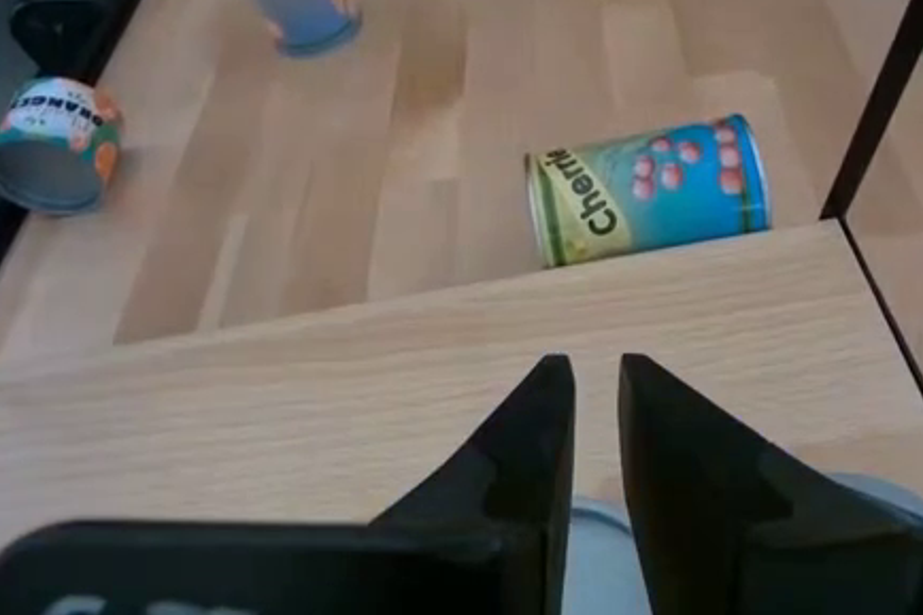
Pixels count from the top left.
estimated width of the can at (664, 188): 1.9 inches.
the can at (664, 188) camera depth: 11.4 inches.
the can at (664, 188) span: 3.8 inches.
